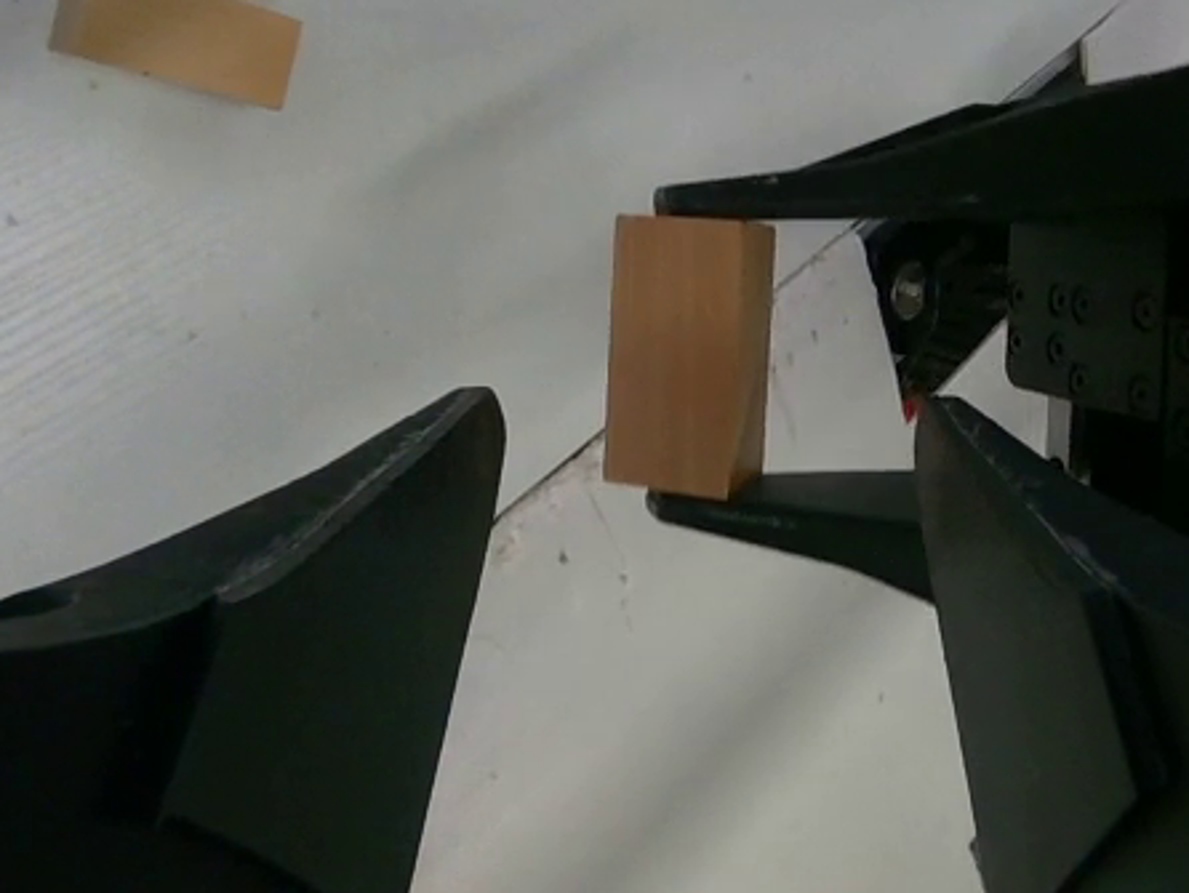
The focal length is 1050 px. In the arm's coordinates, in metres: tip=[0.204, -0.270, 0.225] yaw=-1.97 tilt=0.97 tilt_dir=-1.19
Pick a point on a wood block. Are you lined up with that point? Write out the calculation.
Wood block: at (694, 278)
Spot straight below the gripper: (194, 219)
Gap right in the picture ≈ 0.025 m
Gap up in the picture ≈ 0.010 m (as if seen from straight overhead; perspective puts the point's pixel below the landing spot)
Picture right, in the arm's axes = (cos(yaw), sin(yaw)) = (cos(-1.97), sin(-1.97)) = (-0.389, -0.921)
Picture up, in the arm's axes = (-sin(yaw), cos(yaw)) = (0.921, -0.389)
Move = gap right × picture right + gap up × picture up = 0.025 × (-0.389, -0.921) + 0.010 × (0.921, -0.389) = (-0.001, -0.027) m
Goal = tip + move = (0.204, -0.270) + (-0.001, -0.027) = (0.203, -0.297) m
Distance to move = √((-0.001)² + (-0.027)²) = 0.027 m
Lined up (within 0.02 m)? 0.027 ≥ 0.02, so no
